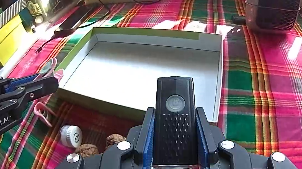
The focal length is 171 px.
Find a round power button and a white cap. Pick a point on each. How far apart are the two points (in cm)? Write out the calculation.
Round power button: pixel (175, 106), depth ~ 11.0 cm
White cap: pixel (71, 135), depth ~ 16.1 cm
Difference across the image ~ 13.0 cm
Depth difference = 16.1 - 11.0 = 5.1 cm
Distance = sqrt(difference across the image**2 + depth difference**2) = sqrt(13.0**2 + 5.1**2) = 14.0 cm
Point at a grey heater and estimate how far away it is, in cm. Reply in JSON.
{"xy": [273, 1], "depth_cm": 25.2}
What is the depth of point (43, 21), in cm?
46.4
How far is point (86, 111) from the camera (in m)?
0.212
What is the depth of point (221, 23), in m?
0.342
